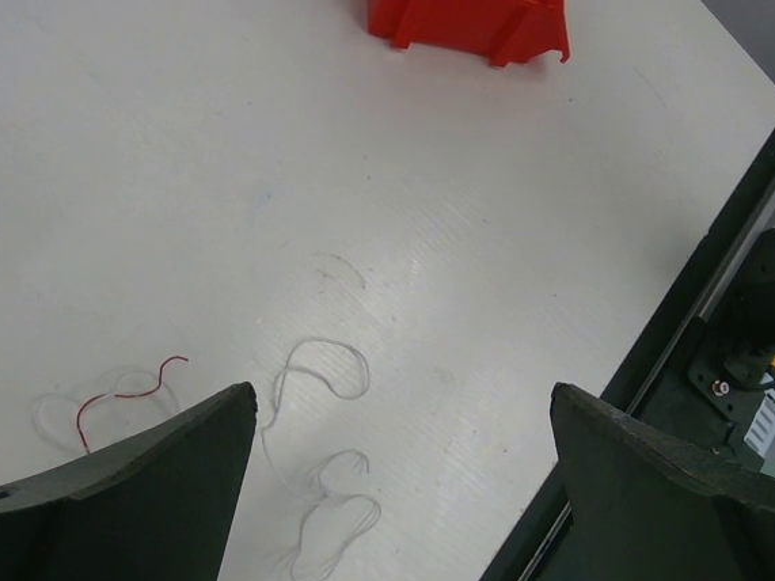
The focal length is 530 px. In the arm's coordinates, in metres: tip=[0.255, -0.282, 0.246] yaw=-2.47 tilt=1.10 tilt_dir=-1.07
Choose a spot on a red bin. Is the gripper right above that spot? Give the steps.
Red bin: at (502, 30)
Where the gripper would land: (300, 419)
Gap right in the picture ~ 0.142 m
Gap up in the picture ~ 0.305 m
Picture right, in the arm's axes = (cos(yaw), sin(yaw)) = (cos(-2.47), sin(-2.47)) = (-0.783, -0.622)
Picture up, in the arm's axes = (-sin(yaw), cos(yaw)) = (0.622, -0.783)
Move = gap right * picture right + gap up * picture up = 0.142 * (-0.783, -0.622) + 0.305 * (0.622, -0.783) = (0.079, -0.327) m
Target = tip + move = (0.255, -0.282) + (0.079, -0.327) = (0.334, -0.609) m
Length of the move = sqrt(0.079**2 + (-0.327)**2) = 0.336 m
Lined up (within 0.02 m)? 0.336 >= 0.02, so no
